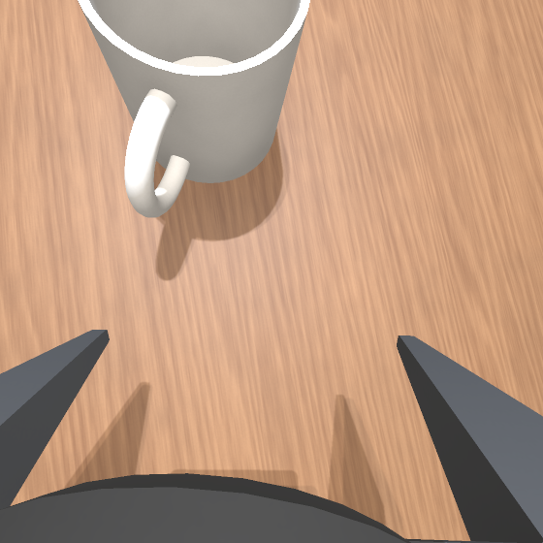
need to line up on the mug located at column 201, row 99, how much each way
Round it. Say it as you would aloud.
left by two centimetres, up by seven centimetres
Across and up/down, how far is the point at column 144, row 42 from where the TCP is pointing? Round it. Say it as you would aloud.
left by six centimetres, up by ten centimetres
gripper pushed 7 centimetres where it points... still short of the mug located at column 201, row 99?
no
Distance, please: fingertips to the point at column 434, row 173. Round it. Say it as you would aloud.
seventeen centimetres
